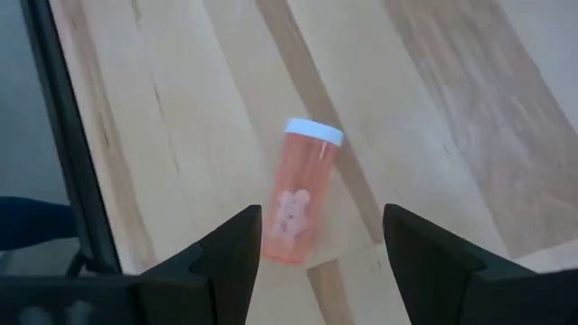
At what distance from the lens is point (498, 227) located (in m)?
0.13

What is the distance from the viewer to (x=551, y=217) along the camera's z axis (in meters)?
0.12

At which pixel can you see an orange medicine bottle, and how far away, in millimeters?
[301,196], 146 millimeters

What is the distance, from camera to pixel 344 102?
0.485 feet

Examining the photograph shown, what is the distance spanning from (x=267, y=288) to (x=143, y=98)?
0.427 feet

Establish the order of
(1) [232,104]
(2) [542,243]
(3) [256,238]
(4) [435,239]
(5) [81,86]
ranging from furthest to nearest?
(5) [81,86] > (1) [232,104] > (2) [542,243] > (3) [256,238] > (4) [435,239]

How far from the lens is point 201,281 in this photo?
5.9 centimetres

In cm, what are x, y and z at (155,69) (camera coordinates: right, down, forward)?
(-8.3, -5.7, 17.4)

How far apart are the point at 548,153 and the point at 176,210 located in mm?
182

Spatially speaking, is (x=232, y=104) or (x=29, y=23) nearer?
(x=232, y=104)

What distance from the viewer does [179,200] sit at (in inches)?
6.31

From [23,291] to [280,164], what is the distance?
11.7cm

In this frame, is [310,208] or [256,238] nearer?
[256,238]

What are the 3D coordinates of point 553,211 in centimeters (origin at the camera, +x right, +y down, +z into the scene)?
(11.1, 2.0, 12.4)

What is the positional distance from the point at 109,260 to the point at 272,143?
0.372 ft

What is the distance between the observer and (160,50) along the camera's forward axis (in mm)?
175

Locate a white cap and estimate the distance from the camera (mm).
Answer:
[314,133], 142 mm

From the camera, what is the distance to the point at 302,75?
0.505ft

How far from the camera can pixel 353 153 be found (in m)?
0.14
